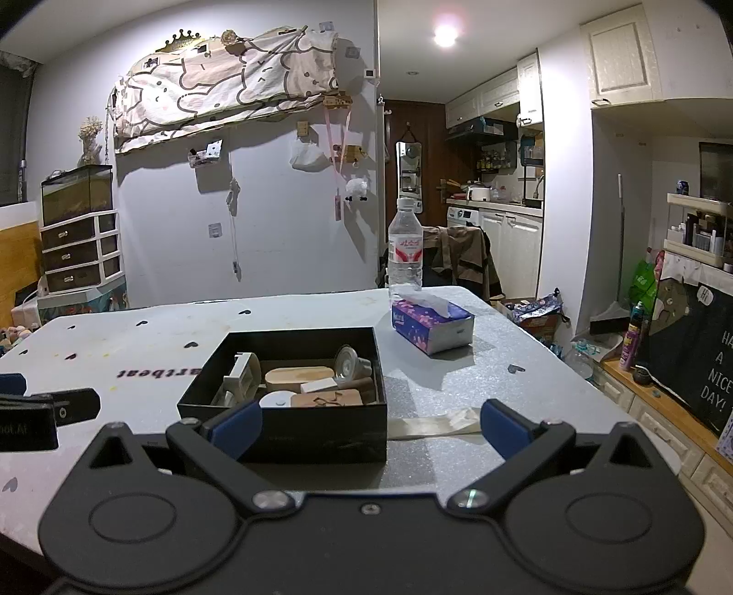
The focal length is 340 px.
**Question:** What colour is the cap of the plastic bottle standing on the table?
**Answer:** White

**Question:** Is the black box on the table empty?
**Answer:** No, the black box has several items in it.

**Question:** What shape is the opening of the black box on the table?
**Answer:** The opening of the black box is rectangular.

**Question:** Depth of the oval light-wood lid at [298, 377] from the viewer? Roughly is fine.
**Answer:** approximately 398 millimetres

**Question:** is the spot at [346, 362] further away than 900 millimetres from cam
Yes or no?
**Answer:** no

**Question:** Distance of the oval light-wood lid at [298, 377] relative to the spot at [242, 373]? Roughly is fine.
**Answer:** approximately 68 millimetres

